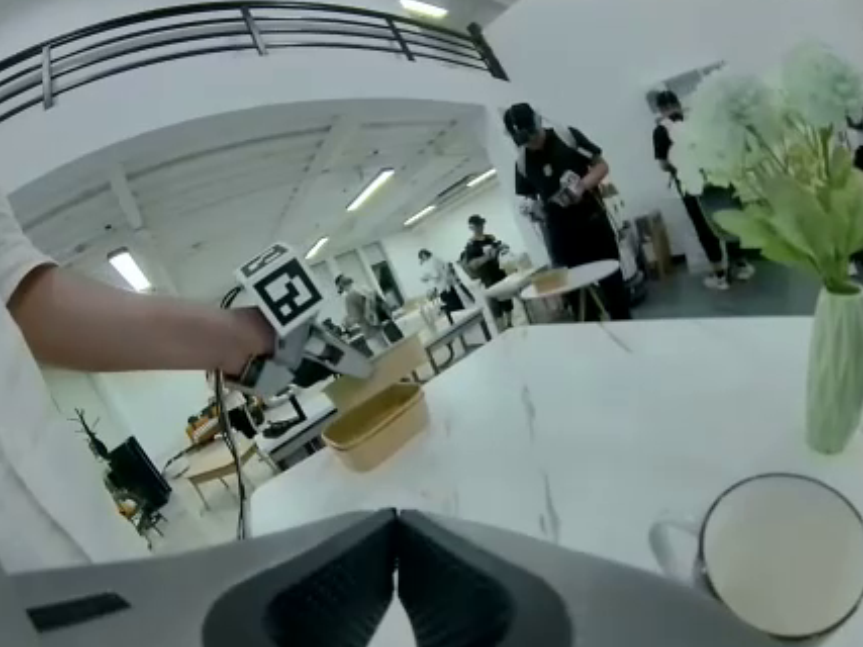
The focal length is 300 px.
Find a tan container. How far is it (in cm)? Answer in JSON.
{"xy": [354, 441], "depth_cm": 41.6}
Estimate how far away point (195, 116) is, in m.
1.295
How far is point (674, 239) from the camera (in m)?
2.570
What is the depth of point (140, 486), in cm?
314.4
